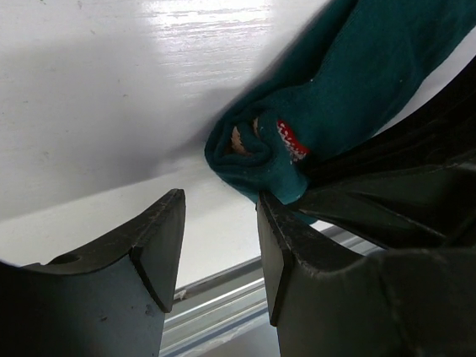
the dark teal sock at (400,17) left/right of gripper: right
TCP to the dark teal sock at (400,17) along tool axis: 2.6 inches
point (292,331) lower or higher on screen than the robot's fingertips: lower
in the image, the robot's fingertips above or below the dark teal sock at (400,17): below
